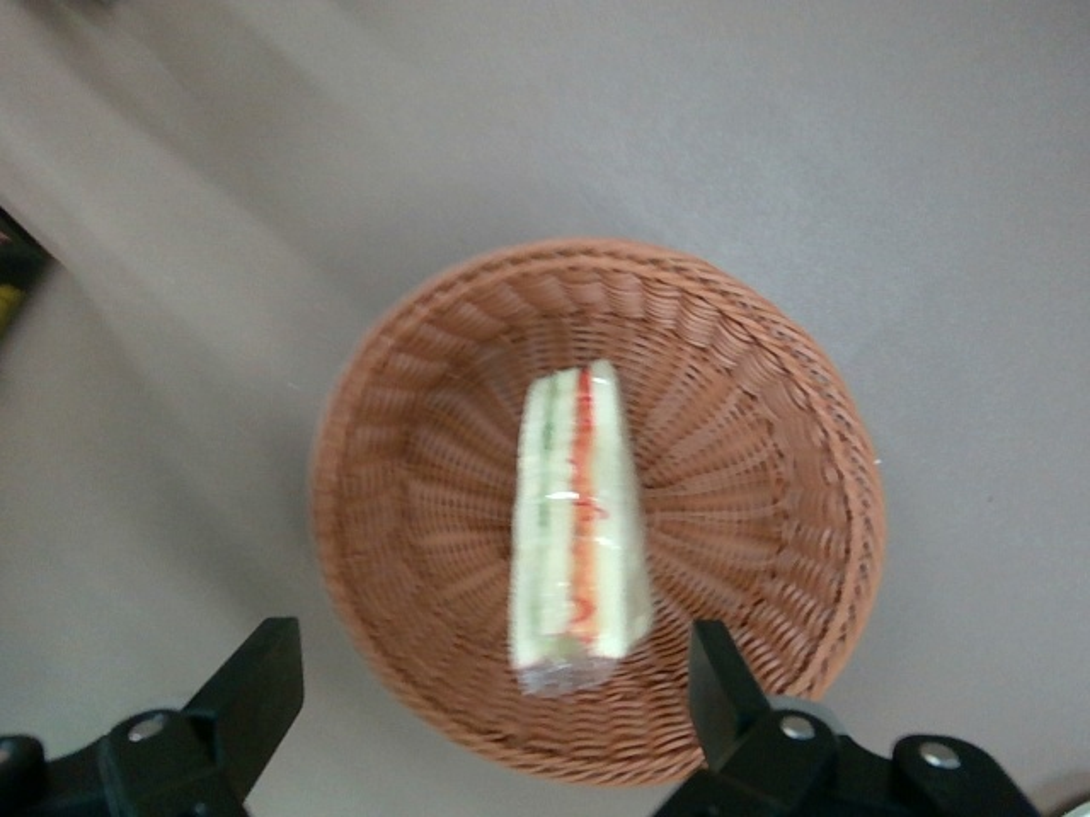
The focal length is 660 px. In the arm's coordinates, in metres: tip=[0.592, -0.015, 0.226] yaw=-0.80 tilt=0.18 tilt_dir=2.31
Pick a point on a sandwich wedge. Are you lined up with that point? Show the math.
Sandwich wedge: pixel (579, 519)
Where the gripper would land: (574, 485)
Offset right in the picture ≈ 0.004 m
Offset up in the picture ≈ -0.013 m
Picture right, in the arm's axes = (cos(yaw), sin(yaw)) = (cos(-0.80), sin(-0.80)) = (0.697, -0.717)
Picture up, in the arm's axes = (-sin(yaw), cos(yaw)) = (0.717, 0.697)
Move = offset right · picture right + offset up · picture up = 0.004 · (0.697, -0.717) + (-0.013) · (0.717, 0.697) = (-0.007, -0.012) m
New position = tip + move = (0.592, -0.015) + (-0.007, -0.012) = (0.585, -0.027) m
Distance to move = √((-0.007)² + (-0.012)²) = 0.014 m
Lined up (within 0.02 m)? 0.014 < 0.02, so yes
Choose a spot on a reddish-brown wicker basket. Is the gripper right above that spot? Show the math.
Reddish-brown wicker basket: pixel (775, 462)
Where the gripper would land: (574, 485)
Offset right in the picture ≈ 0.099 m
Offset up in the picture ≈ -0.004 m
Picture right, in the arm's axes = (cos(yaw), sin(yaw)) = (cos(-0.80), sin(-0.80)) = (0.697, -0.717)
Picture up, in the arm's axes = (-sin(yaw), cos(yaw)) = (0.717, 0.697)
Move = offset right · picture right + offset up · picture up = 0.099 · (0.697, -0.717) + (-0.004) · (0.717, 0.697) = (0.066, -0.074) m
New position = tip + move = (0.592, -0.015) + (0.066, -0.074) = (0.658, -0.089) m
Distance to move = √(0.066² + (-0.074)²) = 0.099 m
Lined up (within 0.02 m)? 0.099 ≥ 0.02, so no
